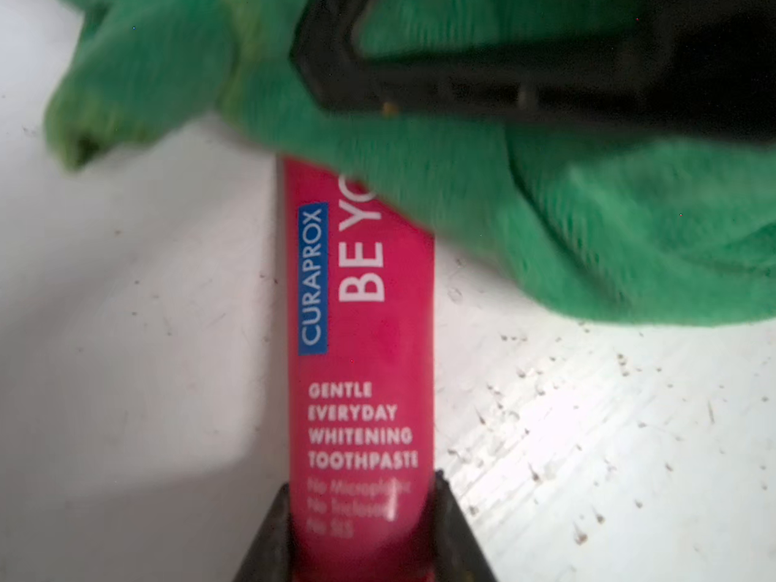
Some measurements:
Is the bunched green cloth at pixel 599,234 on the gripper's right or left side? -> right
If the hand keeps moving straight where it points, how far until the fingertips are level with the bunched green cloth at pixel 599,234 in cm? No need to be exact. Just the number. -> 1
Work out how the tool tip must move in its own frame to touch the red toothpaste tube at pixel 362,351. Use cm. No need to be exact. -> 0 right, then 4 up, then 0 forward
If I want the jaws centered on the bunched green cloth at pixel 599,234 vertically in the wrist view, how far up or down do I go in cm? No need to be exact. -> 6 up
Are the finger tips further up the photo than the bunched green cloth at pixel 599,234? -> no
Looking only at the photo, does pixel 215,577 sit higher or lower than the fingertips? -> lower
